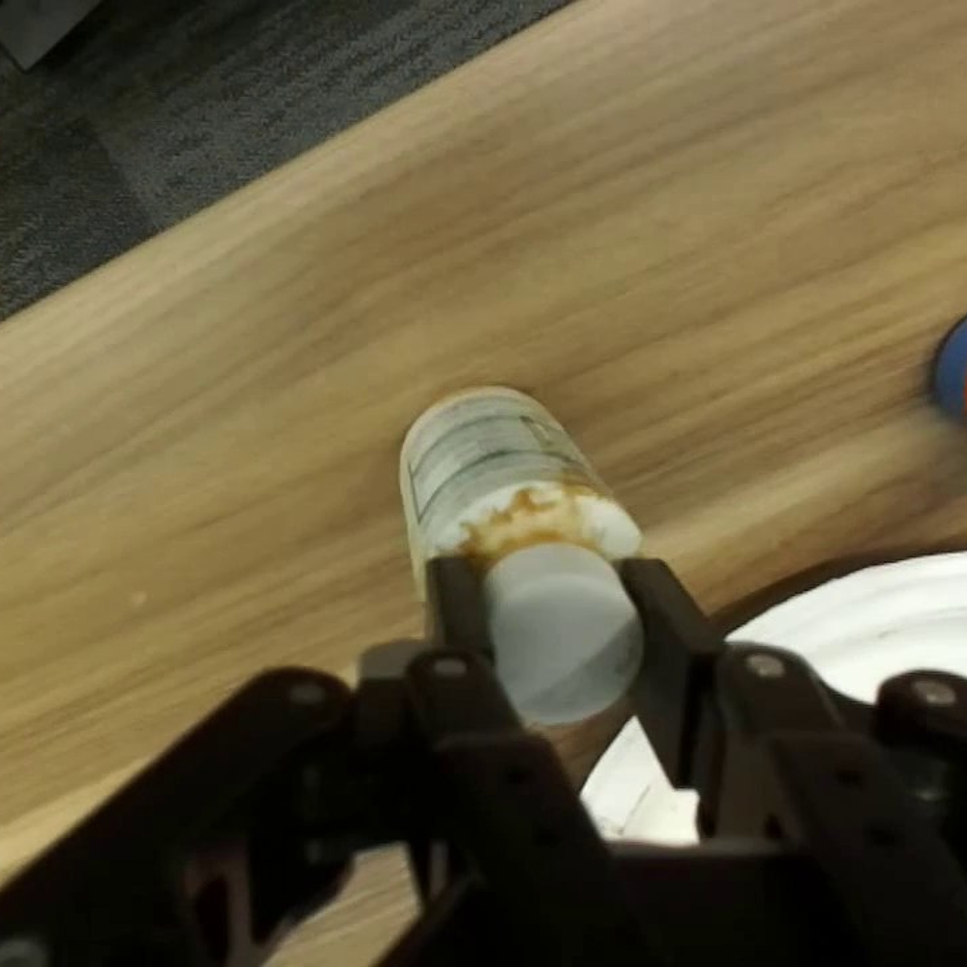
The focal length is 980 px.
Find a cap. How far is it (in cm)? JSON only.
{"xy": [562, 613], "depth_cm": 15.0}
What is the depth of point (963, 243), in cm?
22.6
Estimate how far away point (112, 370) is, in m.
0.234
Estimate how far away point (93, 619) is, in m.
0.257
